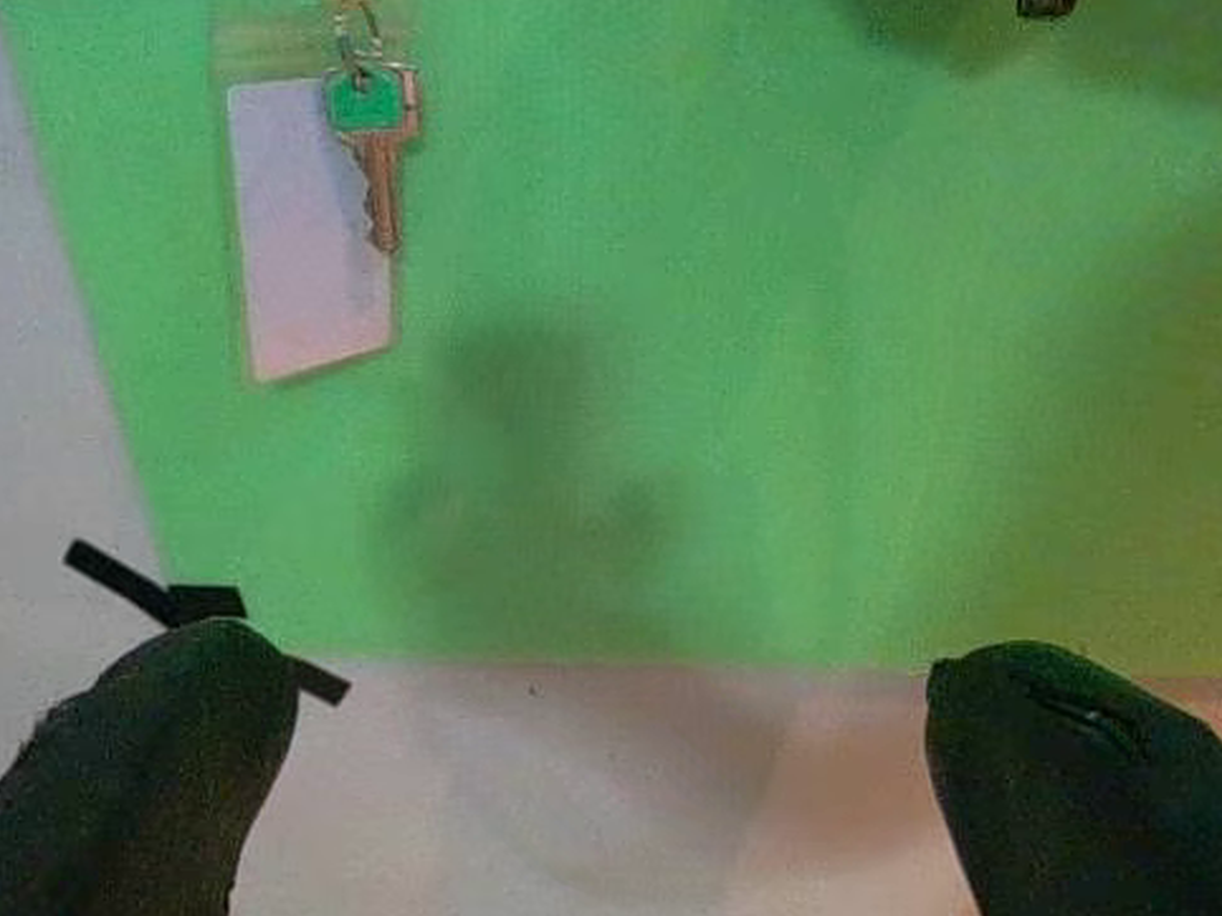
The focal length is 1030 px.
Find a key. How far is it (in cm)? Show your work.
Position in the image: (370, 102)
Endpoints: (368, 60), (387, 254)
Span in the image = √((387 - 368)² + (254 - 60)²) = 195 px
True span ≈ 5.0 cm
Distance = focal length × true span / span in the image = 1030 × 5.0 / 195 = 26.4 cm
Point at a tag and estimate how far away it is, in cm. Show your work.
Position in the image: (314, 269)
Endpoints: (296, 78), (324, 365)
Span in the image = √((324 - 296)² + (365 - 78)²) = 288 px
True span ≈ 7.5 cm
Distance = focal length × true span / span in the image = 1030 × 7.5 / 288 = 26.8 cm
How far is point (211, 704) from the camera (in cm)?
8.4
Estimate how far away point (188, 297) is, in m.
0.323
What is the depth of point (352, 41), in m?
0.270
